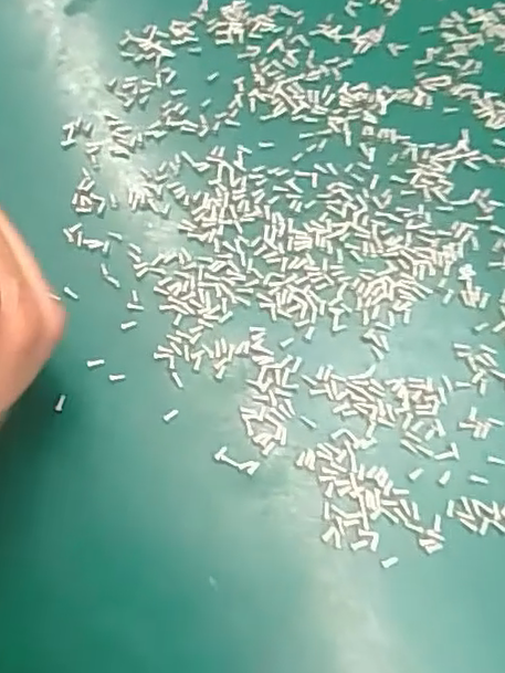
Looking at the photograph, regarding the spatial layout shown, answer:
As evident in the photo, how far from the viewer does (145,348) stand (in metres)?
0.193

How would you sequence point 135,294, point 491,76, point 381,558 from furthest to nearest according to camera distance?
point 491,76 > point 135,294 > point 381,558

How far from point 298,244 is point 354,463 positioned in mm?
62

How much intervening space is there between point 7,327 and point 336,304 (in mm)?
94

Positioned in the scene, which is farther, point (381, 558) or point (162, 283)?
point (162, 283)

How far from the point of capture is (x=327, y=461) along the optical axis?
0.595 feet

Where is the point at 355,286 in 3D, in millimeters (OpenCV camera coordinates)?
(28, -14, 197)

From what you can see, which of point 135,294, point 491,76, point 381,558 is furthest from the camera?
point 491,76

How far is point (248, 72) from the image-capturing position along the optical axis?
22.0 cm

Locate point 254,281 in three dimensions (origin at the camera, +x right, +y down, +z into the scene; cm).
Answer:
(0.1, -1.5, 19.8)

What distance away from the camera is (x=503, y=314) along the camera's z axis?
0.635ft

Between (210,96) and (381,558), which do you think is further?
(210,96)

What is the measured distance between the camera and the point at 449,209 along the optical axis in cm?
20.4

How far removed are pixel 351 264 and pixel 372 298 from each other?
0.012m

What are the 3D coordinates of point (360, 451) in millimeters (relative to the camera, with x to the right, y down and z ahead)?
(28, 29, 182)

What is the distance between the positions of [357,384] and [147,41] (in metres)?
0.127

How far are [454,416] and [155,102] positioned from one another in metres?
0.127

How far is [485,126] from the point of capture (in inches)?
8.41

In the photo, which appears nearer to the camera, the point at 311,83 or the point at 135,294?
the point at 135,294

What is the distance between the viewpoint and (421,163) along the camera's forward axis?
209 millimetres

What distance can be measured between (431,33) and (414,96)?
0.024 metres

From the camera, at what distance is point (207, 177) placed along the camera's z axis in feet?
0.687

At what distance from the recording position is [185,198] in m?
0.206
